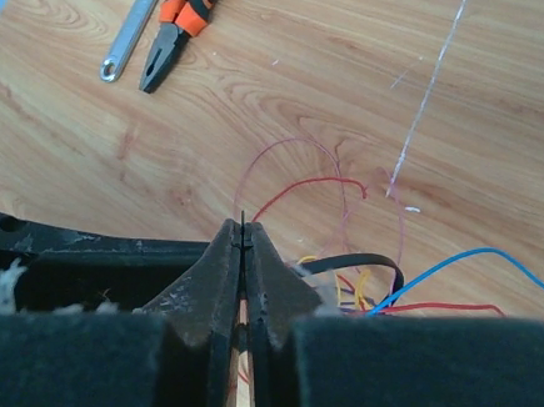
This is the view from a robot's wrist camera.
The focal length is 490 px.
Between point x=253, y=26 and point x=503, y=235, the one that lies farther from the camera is point x=253, y=26.
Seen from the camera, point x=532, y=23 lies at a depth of three hundred eighteen millimetres.
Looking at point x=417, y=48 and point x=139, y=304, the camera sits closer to point x=139, y=304.
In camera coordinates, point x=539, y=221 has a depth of two hundred ninety-four millimetres.
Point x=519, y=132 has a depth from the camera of three hundred nine millimetres.
